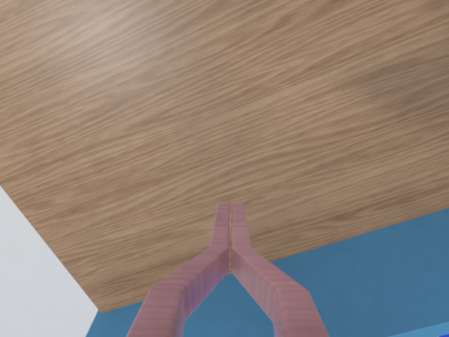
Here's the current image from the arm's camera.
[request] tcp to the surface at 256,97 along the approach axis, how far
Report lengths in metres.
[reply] 0.303 metres
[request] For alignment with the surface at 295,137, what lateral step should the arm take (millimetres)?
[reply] right: 85 millimetres
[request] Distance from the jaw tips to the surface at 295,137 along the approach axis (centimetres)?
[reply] 30.0 centimetres
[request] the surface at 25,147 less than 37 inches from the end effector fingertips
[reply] yep
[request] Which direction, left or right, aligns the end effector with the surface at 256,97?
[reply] right
